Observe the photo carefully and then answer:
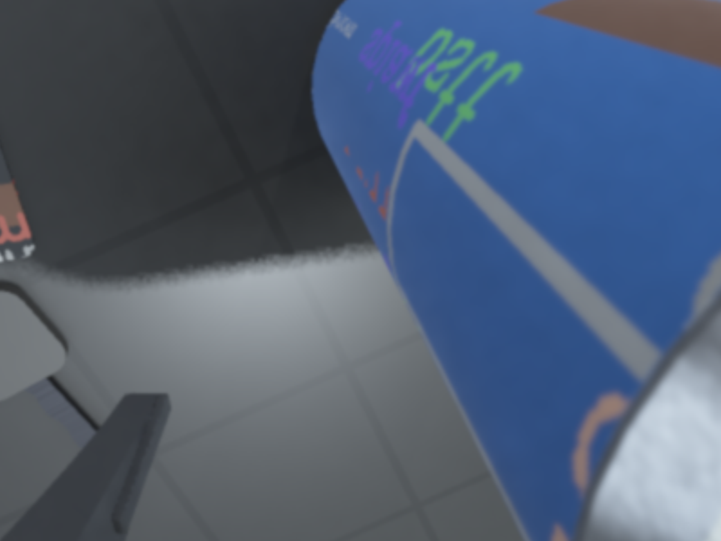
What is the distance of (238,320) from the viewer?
178 millimetres

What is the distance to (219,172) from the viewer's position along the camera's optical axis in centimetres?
16.0

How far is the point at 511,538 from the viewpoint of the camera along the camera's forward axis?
0.232 metres

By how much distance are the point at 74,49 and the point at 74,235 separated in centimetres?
4.1

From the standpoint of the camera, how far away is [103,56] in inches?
5.72

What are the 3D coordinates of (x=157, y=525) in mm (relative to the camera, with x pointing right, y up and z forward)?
(-58, -73, 202)

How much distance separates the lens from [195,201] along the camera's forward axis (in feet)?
0.532

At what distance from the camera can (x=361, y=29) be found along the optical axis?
0.121m

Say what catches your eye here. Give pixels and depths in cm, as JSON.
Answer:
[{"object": "can", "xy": [676, 311], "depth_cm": 3.7}, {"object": "key", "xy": [6, 354], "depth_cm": 16.6}]

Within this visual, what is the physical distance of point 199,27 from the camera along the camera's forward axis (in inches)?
5.75

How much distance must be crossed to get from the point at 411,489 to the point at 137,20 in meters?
0.149

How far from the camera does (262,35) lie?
149 mm

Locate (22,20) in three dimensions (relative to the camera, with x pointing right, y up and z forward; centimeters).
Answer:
(-6.6, 4.9, 14.0)
